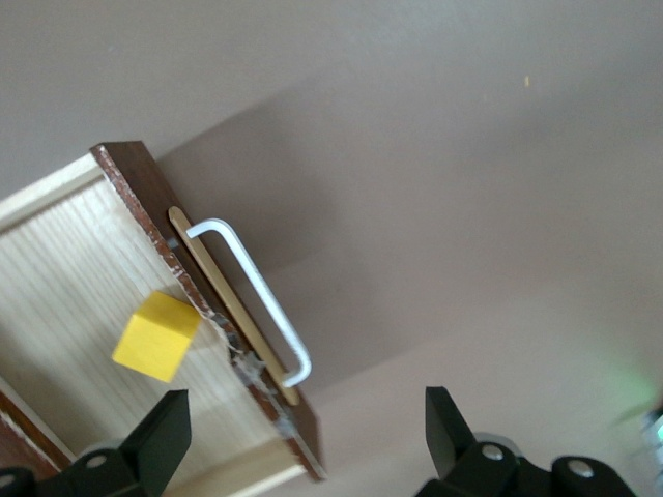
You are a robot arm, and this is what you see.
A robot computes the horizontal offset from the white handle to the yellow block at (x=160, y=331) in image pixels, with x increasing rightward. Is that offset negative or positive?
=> negative
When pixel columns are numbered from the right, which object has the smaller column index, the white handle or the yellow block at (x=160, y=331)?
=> the white handle
